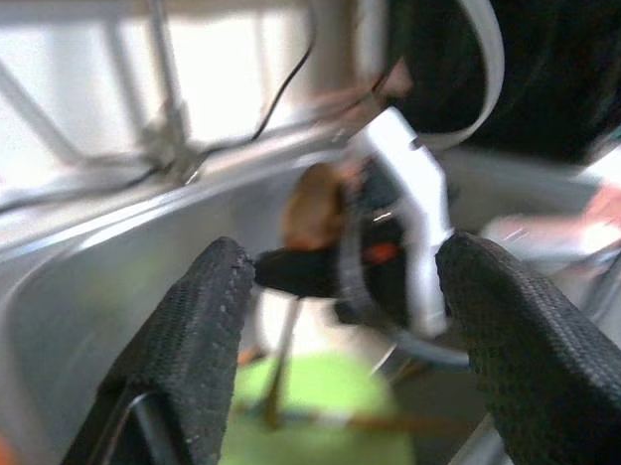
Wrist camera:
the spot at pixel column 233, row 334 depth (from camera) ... 0.079 m
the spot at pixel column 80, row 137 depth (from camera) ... 0.447 m
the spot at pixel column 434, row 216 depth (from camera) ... 0.192 m
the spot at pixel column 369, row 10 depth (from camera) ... 0.584 m
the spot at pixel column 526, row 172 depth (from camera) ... 0.458 m
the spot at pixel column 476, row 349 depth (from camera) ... 0.082 m
